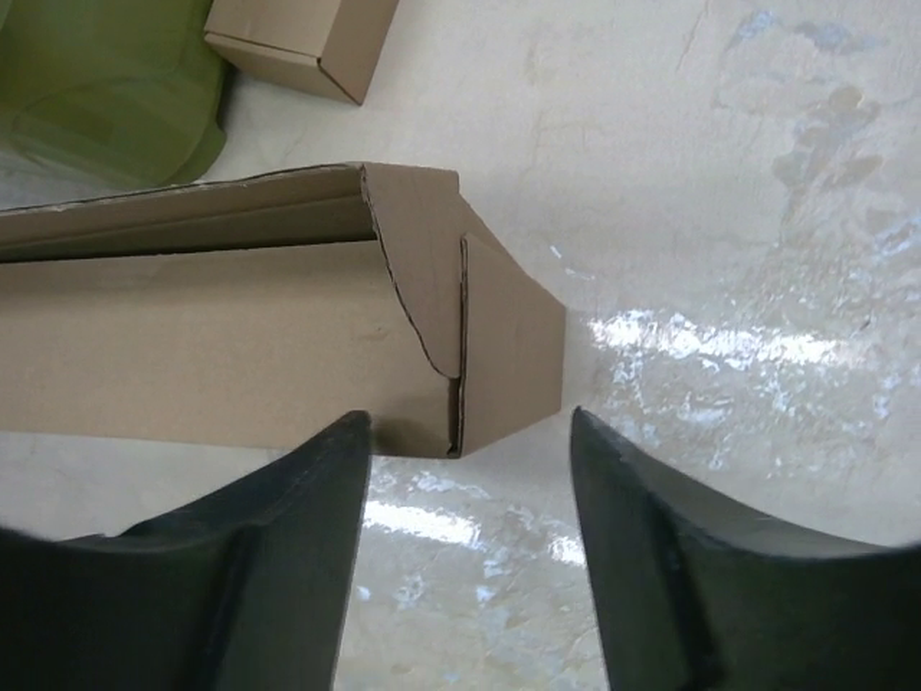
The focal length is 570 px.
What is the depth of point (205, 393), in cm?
16.7
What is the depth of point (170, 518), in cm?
7.9
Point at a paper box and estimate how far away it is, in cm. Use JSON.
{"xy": [314, 46], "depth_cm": 32.4}
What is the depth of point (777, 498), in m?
0.28
